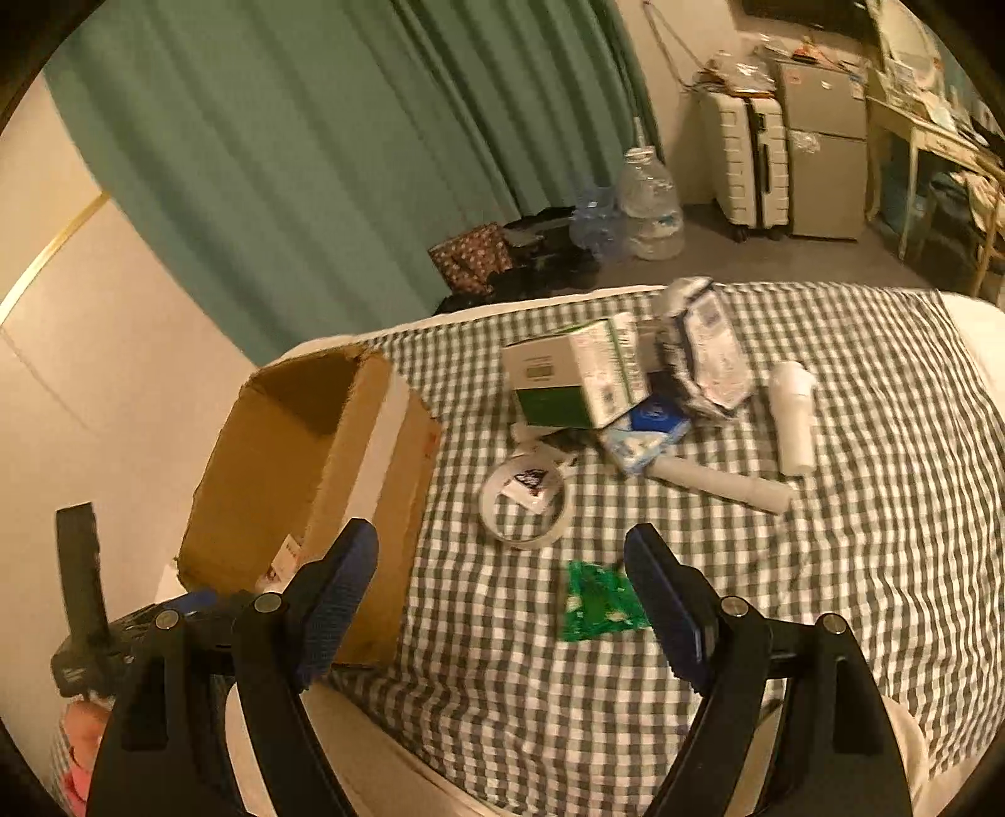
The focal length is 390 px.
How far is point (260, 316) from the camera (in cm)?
76.9
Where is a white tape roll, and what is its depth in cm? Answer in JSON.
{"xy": [518, 464], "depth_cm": 36.2}
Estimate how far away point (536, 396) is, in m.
0.317
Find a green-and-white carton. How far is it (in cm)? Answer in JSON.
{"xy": [581, 376], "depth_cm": 27.2}
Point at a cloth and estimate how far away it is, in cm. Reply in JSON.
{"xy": [514, 744], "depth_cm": 21.5}
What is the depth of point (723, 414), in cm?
28.0
